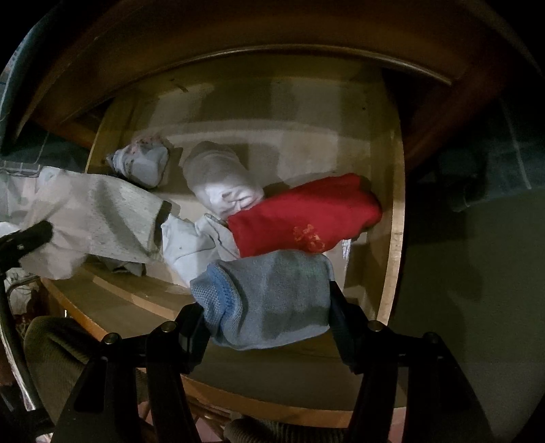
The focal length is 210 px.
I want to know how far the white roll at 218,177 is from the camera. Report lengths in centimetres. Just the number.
17.1
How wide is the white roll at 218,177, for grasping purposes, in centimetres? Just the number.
5.2
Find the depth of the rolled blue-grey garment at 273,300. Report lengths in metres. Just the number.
0.100
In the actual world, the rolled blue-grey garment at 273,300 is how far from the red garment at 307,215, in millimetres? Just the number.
85
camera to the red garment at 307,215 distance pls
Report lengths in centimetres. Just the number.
16.5
